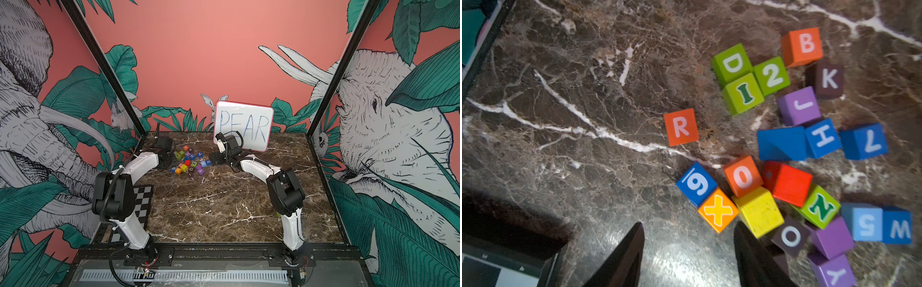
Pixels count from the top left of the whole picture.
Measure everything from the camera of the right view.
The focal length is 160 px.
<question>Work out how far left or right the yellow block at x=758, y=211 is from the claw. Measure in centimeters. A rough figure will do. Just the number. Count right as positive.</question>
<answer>6</answer>
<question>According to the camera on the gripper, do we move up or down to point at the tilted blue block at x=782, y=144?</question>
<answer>up</answer>
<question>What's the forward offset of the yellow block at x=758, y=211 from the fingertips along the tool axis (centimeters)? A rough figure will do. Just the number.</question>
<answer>4</answer>
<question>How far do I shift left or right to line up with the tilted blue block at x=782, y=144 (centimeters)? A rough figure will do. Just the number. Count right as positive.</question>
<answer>9</answer>
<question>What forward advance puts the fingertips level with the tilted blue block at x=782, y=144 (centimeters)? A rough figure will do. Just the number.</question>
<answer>7</answer>
